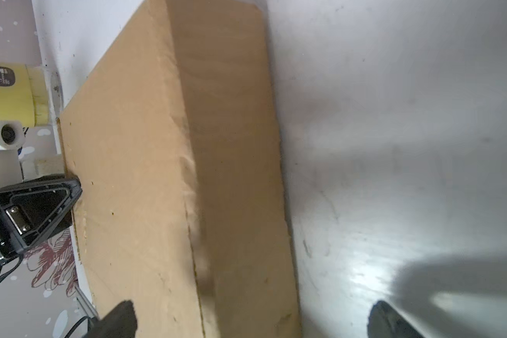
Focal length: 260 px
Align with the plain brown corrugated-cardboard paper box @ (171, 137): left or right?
left
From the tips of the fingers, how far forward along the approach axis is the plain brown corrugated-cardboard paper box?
1.3in
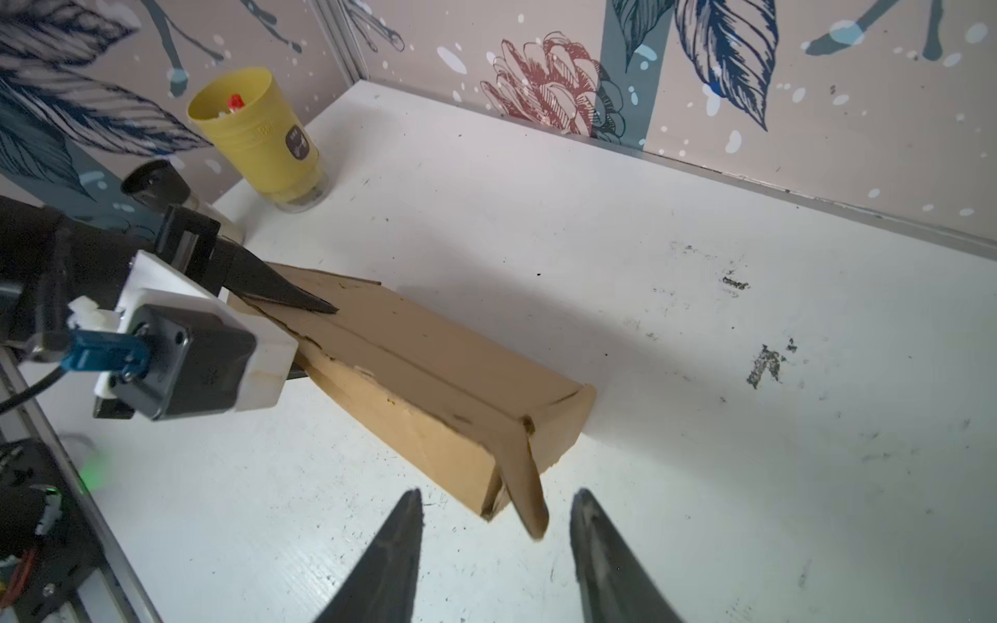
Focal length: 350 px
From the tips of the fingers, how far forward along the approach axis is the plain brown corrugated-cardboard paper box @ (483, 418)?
2.5in
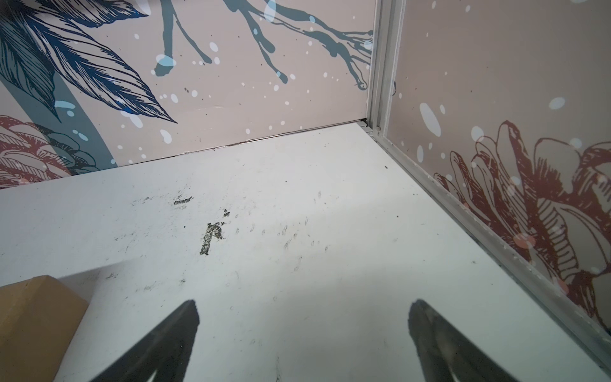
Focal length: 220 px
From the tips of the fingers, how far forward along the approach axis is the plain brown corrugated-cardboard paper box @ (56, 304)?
2.5in
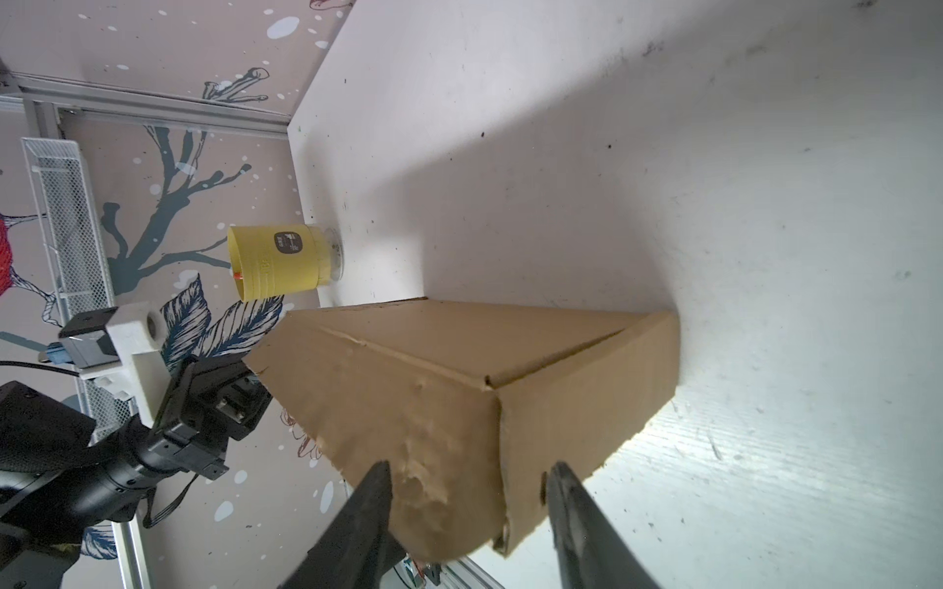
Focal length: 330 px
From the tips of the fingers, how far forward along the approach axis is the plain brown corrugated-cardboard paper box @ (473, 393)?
0.9in
